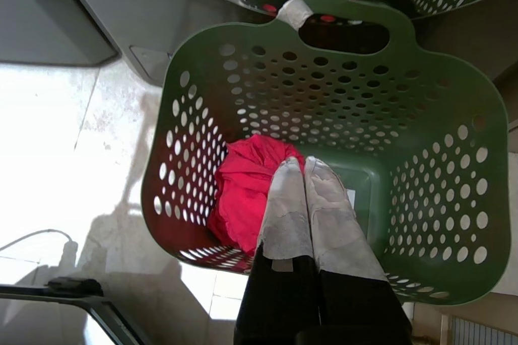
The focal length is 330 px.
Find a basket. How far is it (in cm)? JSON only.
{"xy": [329, 95], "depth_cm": 47.7}
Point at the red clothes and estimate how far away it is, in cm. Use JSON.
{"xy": [242, 196], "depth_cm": 55.0}
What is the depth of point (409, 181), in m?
0.550
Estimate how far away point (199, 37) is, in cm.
37.2
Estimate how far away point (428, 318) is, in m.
0.543
